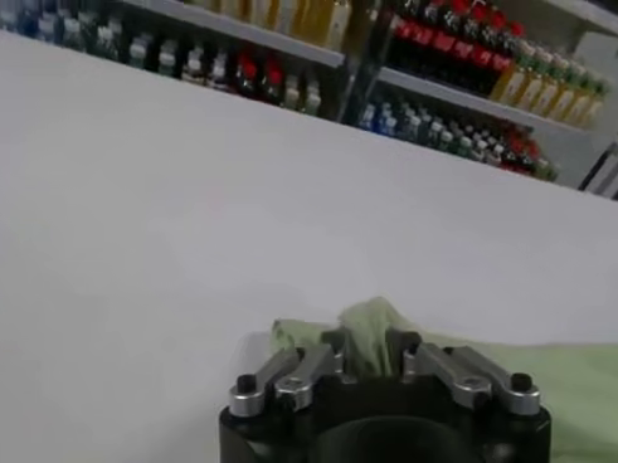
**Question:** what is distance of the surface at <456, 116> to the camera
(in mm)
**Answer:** 1605

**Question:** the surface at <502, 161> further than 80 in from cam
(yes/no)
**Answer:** No.

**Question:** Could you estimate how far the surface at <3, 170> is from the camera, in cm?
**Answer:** 34.0

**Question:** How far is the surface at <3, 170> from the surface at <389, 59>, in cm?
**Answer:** 113.7

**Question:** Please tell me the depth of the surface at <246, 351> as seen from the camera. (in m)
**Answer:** 0.270

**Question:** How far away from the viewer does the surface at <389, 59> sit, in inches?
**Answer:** 49.3

